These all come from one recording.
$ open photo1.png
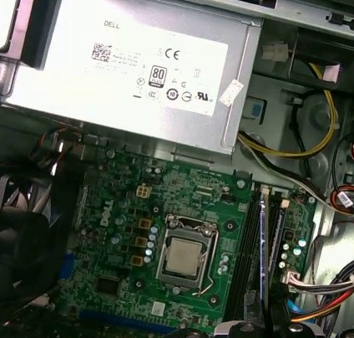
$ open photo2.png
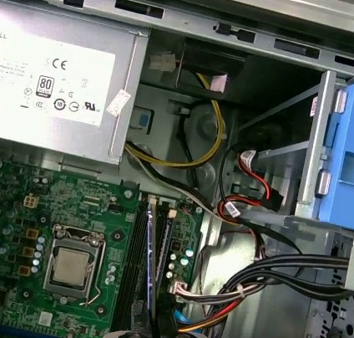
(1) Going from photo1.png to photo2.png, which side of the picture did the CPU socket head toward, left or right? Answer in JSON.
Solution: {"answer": "left"}
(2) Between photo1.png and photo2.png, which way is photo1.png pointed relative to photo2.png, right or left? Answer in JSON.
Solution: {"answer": "left"}
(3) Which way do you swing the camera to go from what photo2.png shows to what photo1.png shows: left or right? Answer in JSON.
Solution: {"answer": "left"}
